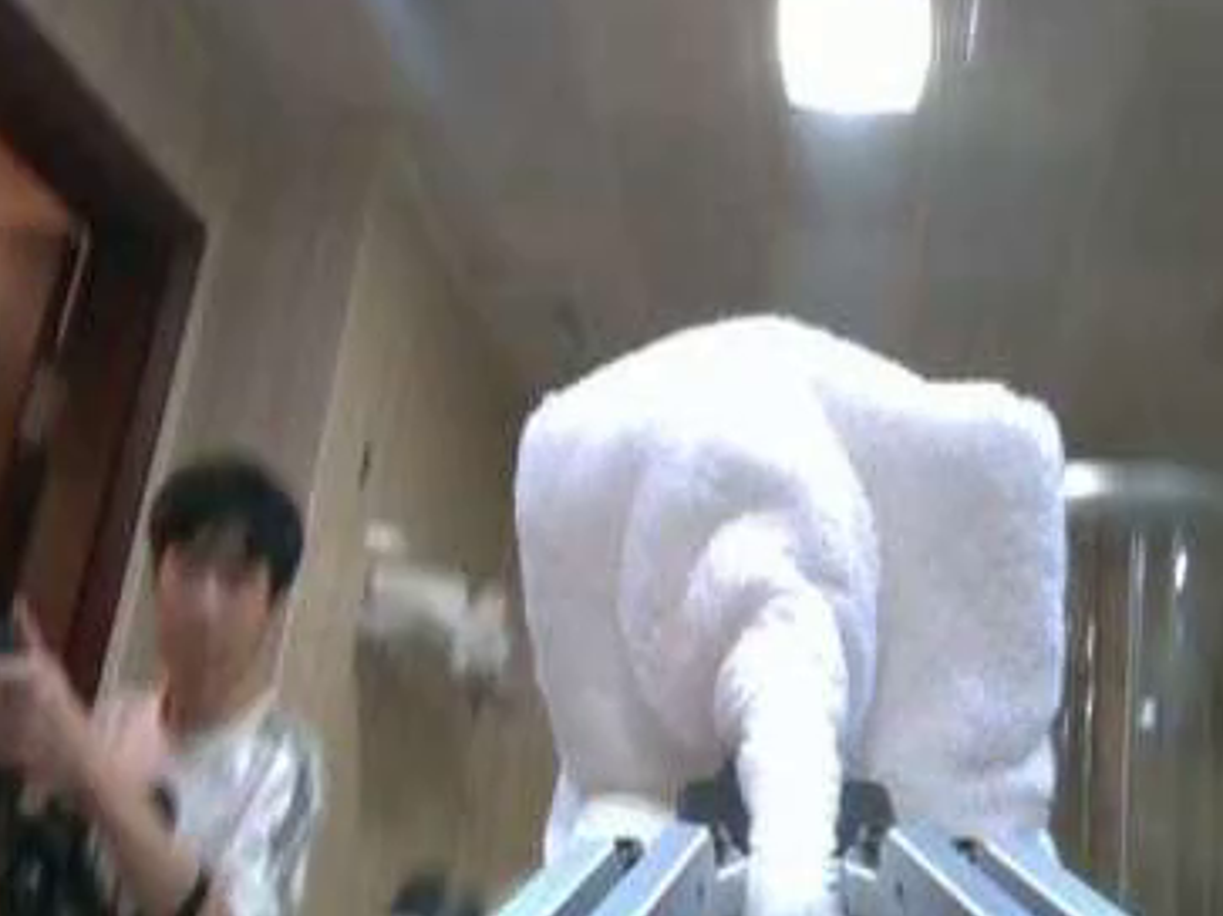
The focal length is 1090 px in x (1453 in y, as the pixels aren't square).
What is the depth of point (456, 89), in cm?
191.6
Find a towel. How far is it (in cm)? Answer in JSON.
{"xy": [793, 591], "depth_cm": 18.7}
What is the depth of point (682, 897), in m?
0.146
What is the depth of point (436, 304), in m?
2.278
